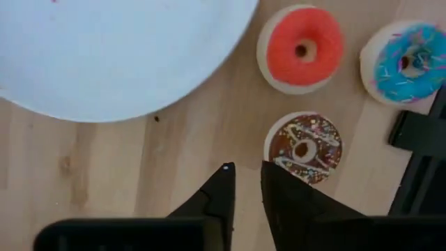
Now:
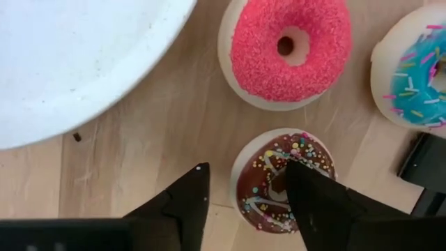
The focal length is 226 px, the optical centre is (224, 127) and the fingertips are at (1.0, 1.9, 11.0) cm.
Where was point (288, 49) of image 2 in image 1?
[302, 53]
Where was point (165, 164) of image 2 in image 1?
[217, 138]
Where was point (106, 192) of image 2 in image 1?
[174, 160]
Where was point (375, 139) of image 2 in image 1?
[369, 116]
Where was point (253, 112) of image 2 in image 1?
[279, 97]
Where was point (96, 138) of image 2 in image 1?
[170, 119]
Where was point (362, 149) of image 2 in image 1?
[360, 124]
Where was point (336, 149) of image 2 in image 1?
[340, 123]
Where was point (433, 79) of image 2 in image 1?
[402, 68]
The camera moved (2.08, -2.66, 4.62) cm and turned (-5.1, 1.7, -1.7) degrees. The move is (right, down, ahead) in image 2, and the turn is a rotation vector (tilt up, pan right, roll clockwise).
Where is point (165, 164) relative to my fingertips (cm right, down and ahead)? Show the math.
In image 1: (217, 138)
Lens distortion: small
With the camera's turn undone = (217, 138) rotated by (5.1, -1.7, 1.7) degrees = (210, 118)
Parallax in y = 118 - 164 = -46 px
Pixels from centre = 118 - 127 = -9 px
Depth = (focal length · move down - pixels from centre · move ahead) / parallax = (226 · (-2.66) - (-9) · 4.62) / (-46) = (-601.16 - (-41.58)) / (-46) = -559.58 / (-46) = 12.2 cm
Right of the camera = (x - centre x) · depth / focal length = (165 - 224) · 12.2 / 226 = -3.2 cm
Down from the camera = (y - centre y) · depth / focal length = (164 - 127) · 12.2 / 226 = 2.0 cm
From the fingertips = (right, down, depth) - fingertips = (-3.2, 2.0, 12.2) - (1.0, 1.9, 11.0) = (-4.2, 0.1, 1.2) cm
Between the fingers? maybe
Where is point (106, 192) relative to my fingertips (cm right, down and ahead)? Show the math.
In image 1: (174, 160)
Lens distortion: small
With the camera's turn undone = (174, 160) rotated by (5.1, -1.7, 1.7) degrees = (167, 138)
Parallax in x = 167 - 106 = 61 px
Pixels from centre = 167 - 224 = -57 px
Depth = (focal length · move right - pixels from centre · move ahead) / parallax = (226 · 2.08 - (-57) · 4.62) / 61 = (470.08 - (-263.34)) / 61 = 733.42 / 61 = 12.0 cm
Right of the camera = (x - centre x) · depth / focal length = (106 - 224) · 12.0 / 226 = -6.3 cm
Down from the camera = (y - centre y) · depth / focal length = (192 - 127) · 12.0 / 226 = 3.5 cm
From the fingertips = (right, down, depth) - fingertips = (-6.3, 3.5, 12.0) - (1.0, 1.9, 11.0) = (-7.3, 1.6, 1.0) cm
Between the fingers? no
